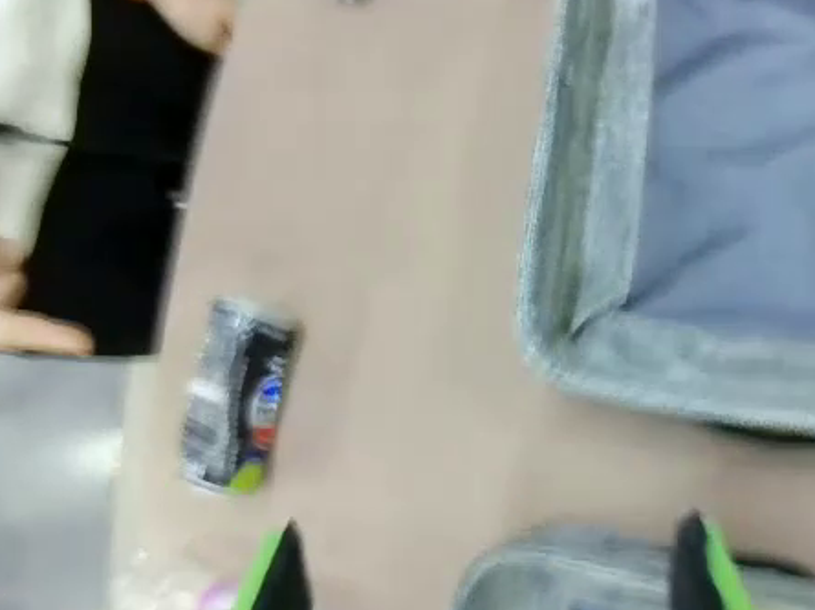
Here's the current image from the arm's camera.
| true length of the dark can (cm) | 10.6 |
